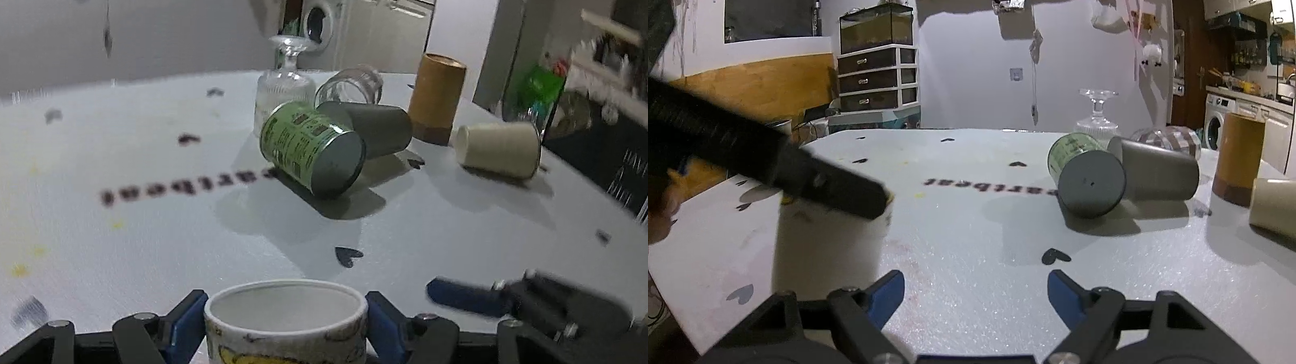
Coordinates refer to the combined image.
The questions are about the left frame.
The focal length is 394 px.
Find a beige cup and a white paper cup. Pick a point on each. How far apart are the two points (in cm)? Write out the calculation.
Beige cup: at (498, 150), depth ~ 43.4 cm
White paper cup: at (285, 342), depth ~ 10.4 cm
Offset across the image ~ 28.5 cm
Depth offset = 43.4 - 10.4 = 33.0 cm
Distance = sqrt(offset across the image**2 + depth offset**2) = sqrt(28.5**2 + 33.0**2) = 43.6 cm
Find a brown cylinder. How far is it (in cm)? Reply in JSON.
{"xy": [437, 97], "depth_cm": 48.0}
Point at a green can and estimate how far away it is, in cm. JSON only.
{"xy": [314, 153], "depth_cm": 33.1}
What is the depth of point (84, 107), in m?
0.493
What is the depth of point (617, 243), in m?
0.374
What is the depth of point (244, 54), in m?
1.226
